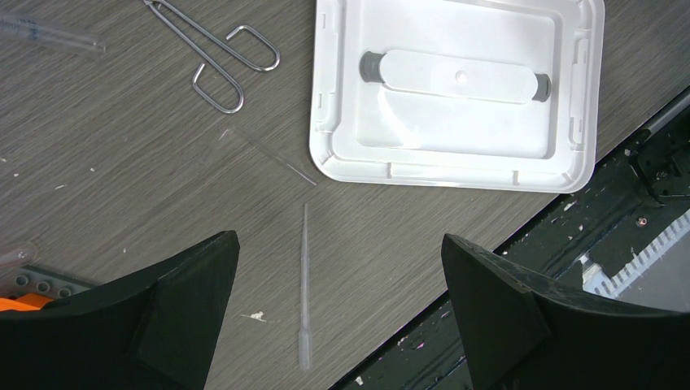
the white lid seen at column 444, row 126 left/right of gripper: right
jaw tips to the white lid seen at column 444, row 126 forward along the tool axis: 19.2 cm
